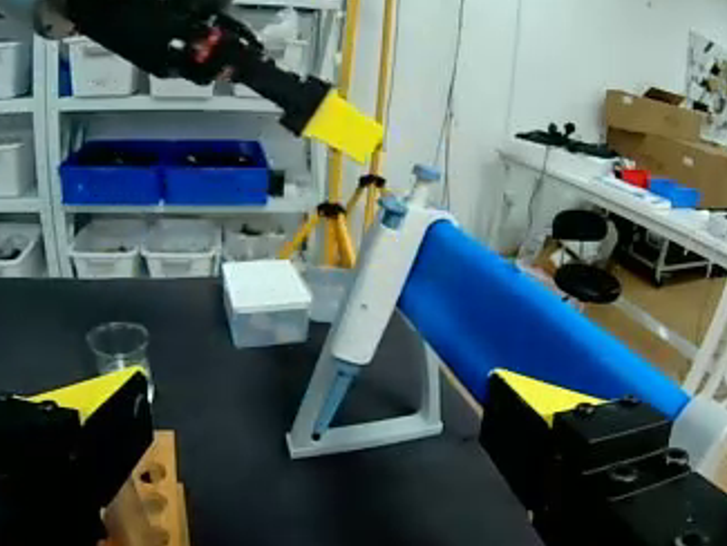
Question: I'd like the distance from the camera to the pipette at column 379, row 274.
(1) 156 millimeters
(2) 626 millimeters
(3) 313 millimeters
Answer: (3)

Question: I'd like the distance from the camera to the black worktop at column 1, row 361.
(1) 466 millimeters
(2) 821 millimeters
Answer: (1)

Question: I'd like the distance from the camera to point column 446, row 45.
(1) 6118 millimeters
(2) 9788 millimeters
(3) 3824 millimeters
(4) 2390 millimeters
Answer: (4)

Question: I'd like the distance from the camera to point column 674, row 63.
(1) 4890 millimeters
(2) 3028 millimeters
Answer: (2)

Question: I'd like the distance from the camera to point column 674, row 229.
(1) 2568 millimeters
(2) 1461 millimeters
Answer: (2)

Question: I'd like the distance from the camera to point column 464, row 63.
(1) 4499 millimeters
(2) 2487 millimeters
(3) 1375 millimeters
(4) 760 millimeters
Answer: (2)

